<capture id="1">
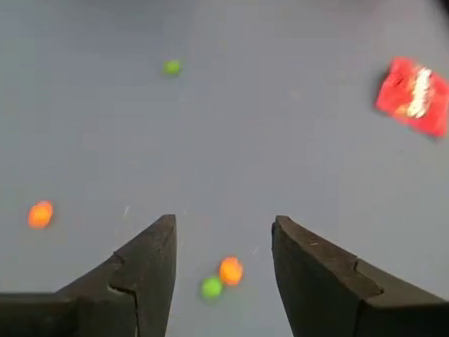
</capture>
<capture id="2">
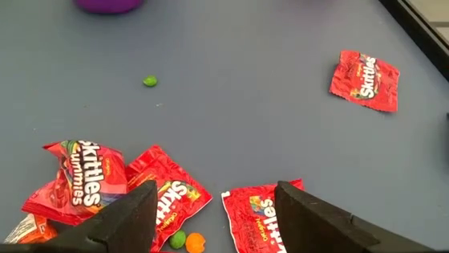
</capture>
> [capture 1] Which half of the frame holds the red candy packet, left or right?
right
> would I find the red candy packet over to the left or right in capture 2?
right
